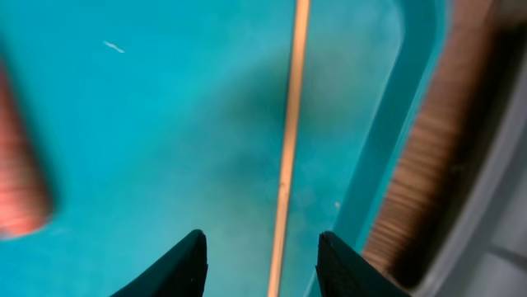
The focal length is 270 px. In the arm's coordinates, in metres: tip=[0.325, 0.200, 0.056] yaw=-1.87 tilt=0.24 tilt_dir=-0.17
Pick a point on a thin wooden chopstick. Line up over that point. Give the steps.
Thin wooden chopstick: pixel (288, 130)
Spot straight below the gripper: (264, 185)
Offset right in the image ≈ 0.014 m
Offset up in the image ≈ 0.033 m
Image right, in the arm's axes = (cos(yaw), sin(yaw)) = (cos(-1.87), sin(-1.87)) = (-0.295, -0.956)
Image up, in the arm's axes = (-sin(yaw), cos(yaw)) = (0.956, -0.295)
Move = offset right × image right + offset up × image up = 0.014 × (-0.295, -0.956) + 0.033 × (0.956, -0.295) = (0.027, -0.023) m
New position = tip + move = (0.325, 0.200) + (0.027, -0.023) = (0.352, 0.177) m
Distance to move = √(0.027² + (-0.023)²) = 0.035 m
Lined up to begin with (within 0.02 m)? 0.035 ≥ 0.02, so no
